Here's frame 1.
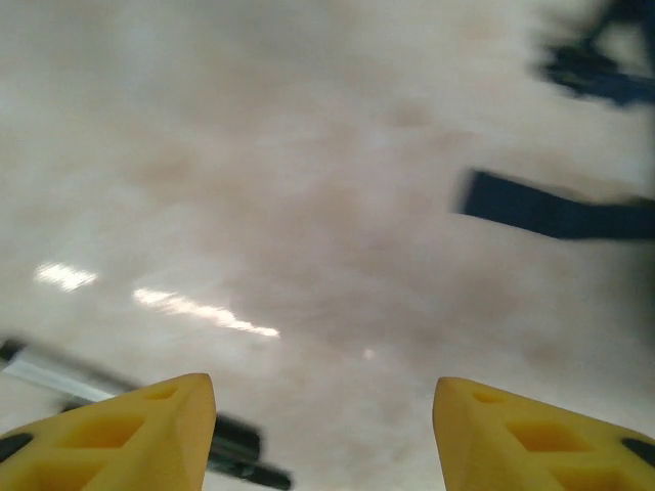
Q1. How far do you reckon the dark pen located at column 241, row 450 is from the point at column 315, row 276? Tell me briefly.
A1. 4.4 inches or so.

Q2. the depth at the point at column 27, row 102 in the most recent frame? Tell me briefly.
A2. Roughly 5.9 inches.

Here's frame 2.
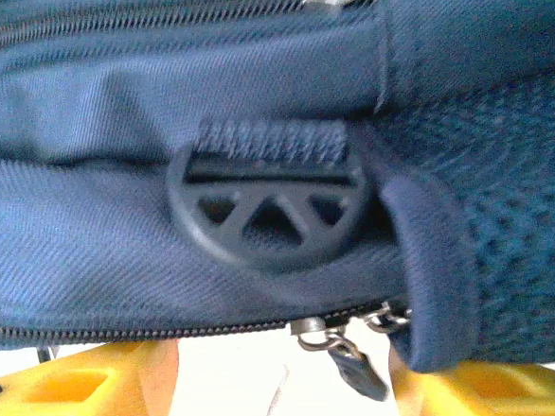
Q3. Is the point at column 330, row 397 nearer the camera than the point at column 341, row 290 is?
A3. no

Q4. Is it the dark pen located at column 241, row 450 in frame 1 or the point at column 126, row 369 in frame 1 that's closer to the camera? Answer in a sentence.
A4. The point at column 126, row 369 in frame 1 sits closer.

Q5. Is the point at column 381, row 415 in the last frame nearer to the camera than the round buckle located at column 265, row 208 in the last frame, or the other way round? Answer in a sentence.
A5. The round buckle located at column 265, row 208 in the last frame is closer to the camera.

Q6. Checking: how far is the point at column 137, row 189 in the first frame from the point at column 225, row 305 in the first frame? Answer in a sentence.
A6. I'd say 2.7 inches.

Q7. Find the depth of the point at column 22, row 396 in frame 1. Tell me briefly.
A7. About 7.3 inches from the camera.

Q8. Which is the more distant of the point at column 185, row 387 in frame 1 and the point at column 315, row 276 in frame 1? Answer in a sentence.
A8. The point at column 315, row 276 in frame 1 sits farther back.

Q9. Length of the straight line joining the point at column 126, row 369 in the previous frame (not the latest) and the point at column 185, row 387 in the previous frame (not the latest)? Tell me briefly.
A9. Estimated: 5.4 inches.

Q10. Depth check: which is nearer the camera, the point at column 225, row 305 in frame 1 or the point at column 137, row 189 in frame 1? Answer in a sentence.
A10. The point at column 137, row 189 in frame 1 is nearer the lens.

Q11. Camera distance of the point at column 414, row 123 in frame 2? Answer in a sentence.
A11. Its depth is about 2.9 inches.

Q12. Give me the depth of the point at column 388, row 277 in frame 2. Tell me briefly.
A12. 2.5 inches.

